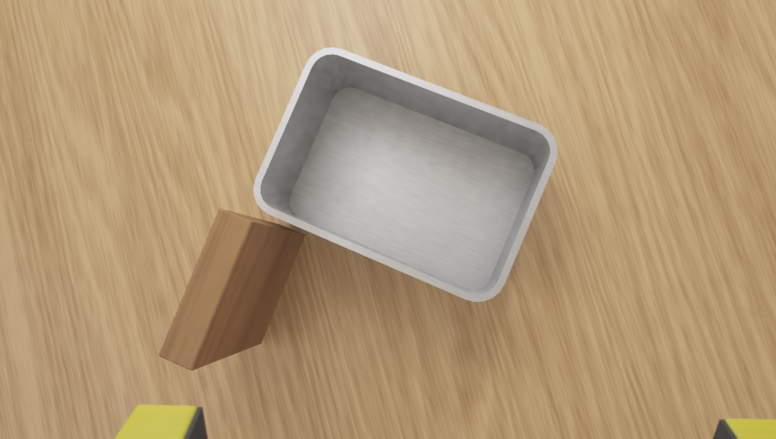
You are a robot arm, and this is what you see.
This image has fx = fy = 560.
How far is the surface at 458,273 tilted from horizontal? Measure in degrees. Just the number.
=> 0
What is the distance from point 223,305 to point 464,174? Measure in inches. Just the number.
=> 7.4
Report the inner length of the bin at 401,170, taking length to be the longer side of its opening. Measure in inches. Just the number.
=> 6.1
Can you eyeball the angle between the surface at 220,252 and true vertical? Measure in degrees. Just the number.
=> 90
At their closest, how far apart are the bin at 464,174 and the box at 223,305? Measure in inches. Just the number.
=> 0.2
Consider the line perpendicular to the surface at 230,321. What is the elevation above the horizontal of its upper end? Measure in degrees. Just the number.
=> 0
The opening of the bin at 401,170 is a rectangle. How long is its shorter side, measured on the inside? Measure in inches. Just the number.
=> 4.1
